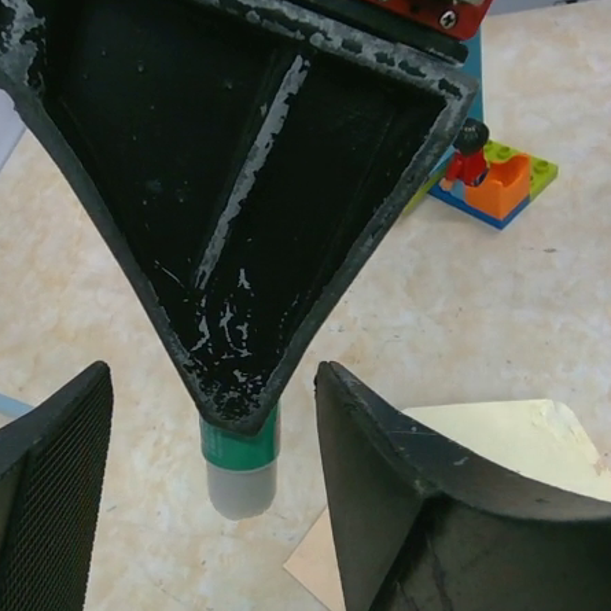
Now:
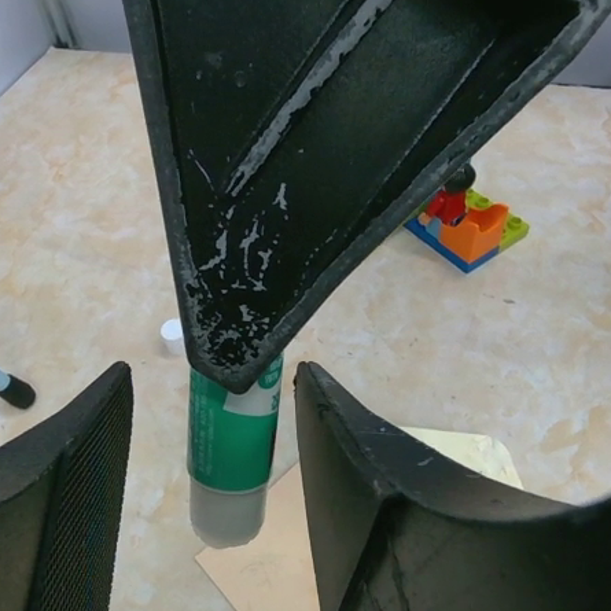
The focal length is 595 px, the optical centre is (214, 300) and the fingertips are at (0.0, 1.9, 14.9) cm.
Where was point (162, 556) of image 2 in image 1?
[253, 569]
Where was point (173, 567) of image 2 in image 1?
[265, 578]
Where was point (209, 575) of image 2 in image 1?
[299, 581]
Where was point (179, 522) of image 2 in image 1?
[261, 534]
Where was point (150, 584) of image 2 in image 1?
[246, 597]
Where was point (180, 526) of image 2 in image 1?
[263, 538]
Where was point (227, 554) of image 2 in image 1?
[313, 557]
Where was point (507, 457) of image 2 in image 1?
[572, 418]
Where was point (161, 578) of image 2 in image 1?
[256, 591]
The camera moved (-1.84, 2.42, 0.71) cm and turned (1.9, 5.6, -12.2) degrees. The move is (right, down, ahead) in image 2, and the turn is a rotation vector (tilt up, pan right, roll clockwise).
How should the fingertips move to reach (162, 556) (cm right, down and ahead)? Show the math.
Same point in image 1: (253, 569)
Lens distortion: small
Without the rotation = (253, 569) rotated by (-1.9, -5.6, 12.2) degrees = (134, 590)
Shift in y = 590 − 556 = 34 px
Pixels from centre = 590 − 300 = 290 px
Depth = (focal length × move down − pixels from centre × move ahead) ÷ shift = (595 × 2.42 − 290 × 0.71) ÷ 34 = (1439.9 − 205.9) ÷ 34 = 1234 ÷ 34 = 36.3 cm
Right of the camera = (x − centre x) × depth ÷ focal length = (162 − 214) × 36.3 ÷ 595 = -3.2 cm
Down from the camera = (y − centre y) × depth ÷ focal length = (556 − 300) × 36.3 ÷ 595 = 15.6 cm
From the fingertips = (right, down, depth) − fingertips = (-3.2, 15.6, 36.3) − (0.0, 1.9, 14.9) = (-3.2, 13.7, 21.4) cm
If I closed now, would that point be between the fingertips? no
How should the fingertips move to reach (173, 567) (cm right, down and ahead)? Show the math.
Same point in image 1: (265, 578)
Lens distortion: small
Without the rotation = (265, 578) rotated by (-1.9, -5.6, 12.2) degrees = (144, 601)
Shift in y = 601 − 567 = 34 px
Pixels from centre = 601 − 300 = 301 px
Depth = (focal length × move down − pixels from centre × move ahead) ÷ shift = (595 × 2.42 − 301 × 0.71) ÷ 34 = (1439.9 − 213.71) ÷ 34 = 1226.19 ÷ 34 = 36.1 cm
Right of the camera = (x − centre x) × depth ÷ focal length = (173 − 214) × 36.1 ÷ 595 = -2.5 cm
Down from the camera = (y − centre y) × depth ÷ focal length = (567 − 300) × 36.1 ÷ 595 = 16.2 cm
From the fingertips = (right, down, depth) − fingertips = (-2.5, 16.2, 36.1) − (0.0, 1.9, 14.9) = (-2.5, 14.3, 21.2) cm
If I closed now, would that point be between the fingertips? no
